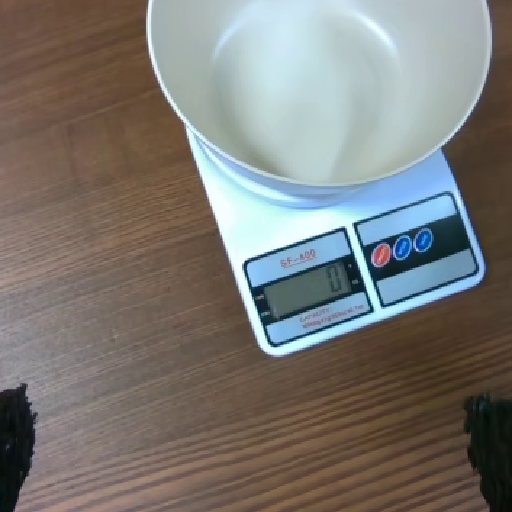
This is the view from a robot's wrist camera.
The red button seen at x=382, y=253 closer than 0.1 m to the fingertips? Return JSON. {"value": false}
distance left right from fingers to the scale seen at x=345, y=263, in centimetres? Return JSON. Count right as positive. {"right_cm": 5.2}
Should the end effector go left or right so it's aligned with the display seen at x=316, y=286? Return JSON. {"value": "right"}
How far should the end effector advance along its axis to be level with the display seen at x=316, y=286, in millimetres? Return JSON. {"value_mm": 180}
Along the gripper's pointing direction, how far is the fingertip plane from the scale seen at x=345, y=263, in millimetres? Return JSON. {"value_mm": 188}
